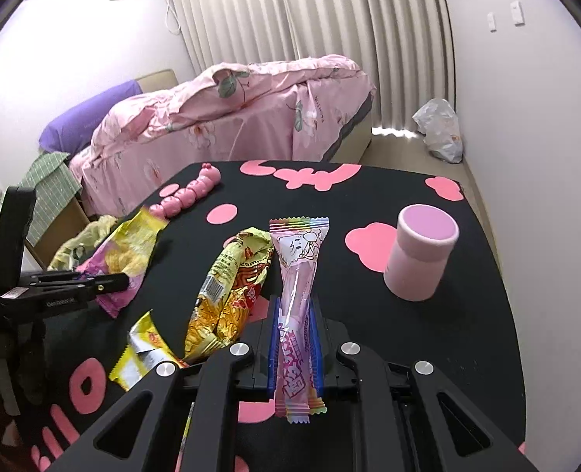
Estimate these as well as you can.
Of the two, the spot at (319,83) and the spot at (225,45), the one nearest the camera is the spot at (319,83).
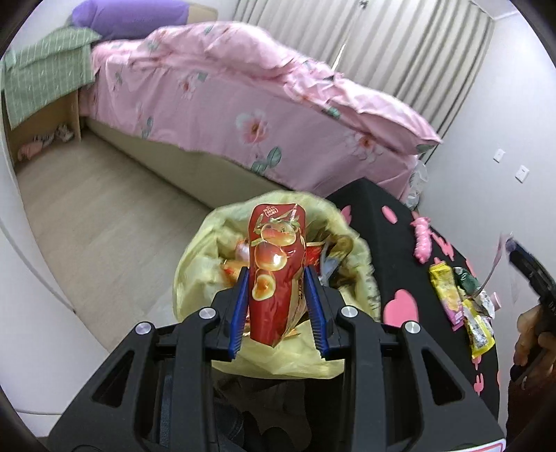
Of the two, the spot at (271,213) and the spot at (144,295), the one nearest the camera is the spot at (271,213).
